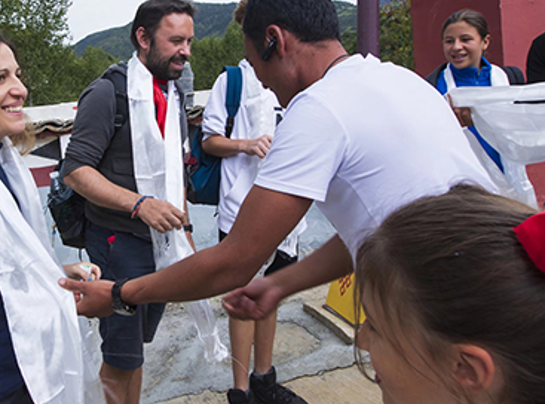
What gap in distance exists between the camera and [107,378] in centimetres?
242

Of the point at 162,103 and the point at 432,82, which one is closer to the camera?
the point at 162,103

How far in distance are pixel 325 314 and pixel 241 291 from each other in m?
2.26

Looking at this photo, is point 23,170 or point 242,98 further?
point 242,98

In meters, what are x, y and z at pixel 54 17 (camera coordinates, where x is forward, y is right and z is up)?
(33.19, -12.16, 10.29)

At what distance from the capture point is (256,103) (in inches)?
123

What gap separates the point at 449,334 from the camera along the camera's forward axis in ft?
2.96

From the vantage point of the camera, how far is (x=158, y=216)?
227 centimetres

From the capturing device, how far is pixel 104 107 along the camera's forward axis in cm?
245

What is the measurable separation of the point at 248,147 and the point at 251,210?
151 cm

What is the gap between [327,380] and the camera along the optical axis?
10.8 ft

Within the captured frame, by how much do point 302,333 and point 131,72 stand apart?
209 centimetres

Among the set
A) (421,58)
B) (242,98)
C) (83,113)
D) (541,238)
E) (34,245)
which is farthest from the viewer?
(421,58)

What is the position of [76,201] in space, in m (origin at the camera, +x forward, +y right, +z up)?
(2.54, -0.83, 0.00)

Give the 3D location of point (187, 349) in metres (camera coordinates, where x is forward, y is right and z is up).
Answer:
(3.69, -0.52, -0.91)

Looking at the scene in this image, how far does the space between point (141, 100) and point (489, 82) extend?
6.76 feet

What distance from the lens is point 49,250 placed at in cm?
185

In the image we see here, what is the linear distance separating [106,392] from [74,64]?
119 feet

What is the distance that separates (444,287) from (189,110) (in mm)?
4793

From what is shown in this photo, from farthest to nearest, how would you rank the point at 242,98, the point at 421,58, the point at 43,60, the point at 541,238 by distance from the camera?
the point at 43,60 > the point at 421,58 > the point at 242,98 > the point at 541,238

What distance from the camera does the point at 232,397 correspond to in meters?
2.85

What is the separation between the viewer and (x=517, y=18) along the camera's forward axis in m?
4.37

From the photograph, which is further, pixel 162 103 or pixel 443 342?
pixel 162 103
